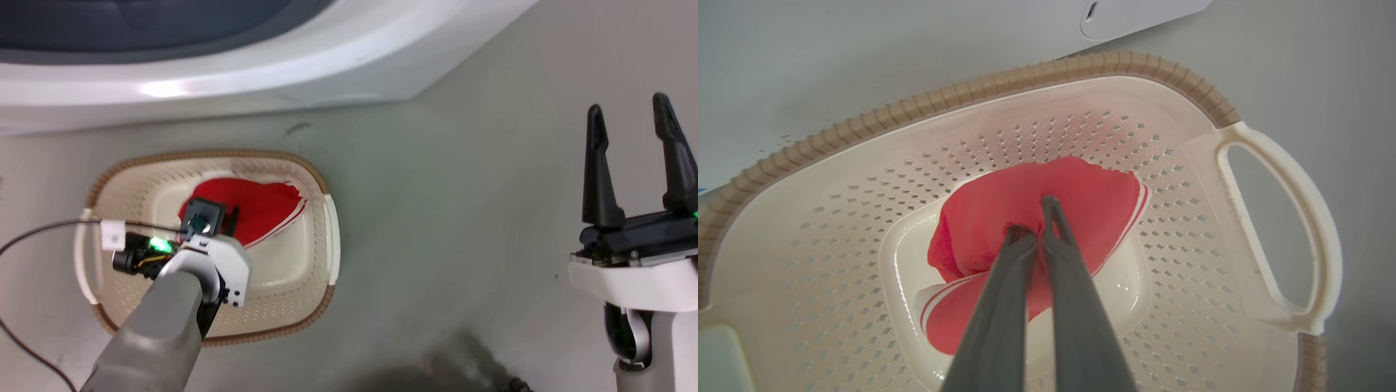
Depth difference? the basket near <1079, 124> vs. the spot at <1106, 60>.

2.2in.

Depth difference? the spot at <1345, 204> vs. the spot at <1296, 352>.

5.5in.

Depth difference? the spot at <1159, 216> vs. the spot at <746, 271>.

4.2in.

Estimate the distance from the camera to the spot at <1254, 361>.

6.3in.

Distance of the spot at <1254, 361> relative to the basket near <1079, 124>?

7.4in.

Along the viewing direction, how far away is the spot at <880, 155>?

6.3in.

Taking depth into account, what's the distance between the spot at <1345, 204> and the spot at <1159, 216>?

9.2in.

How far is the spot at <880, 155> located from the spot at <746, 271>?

3.5in.

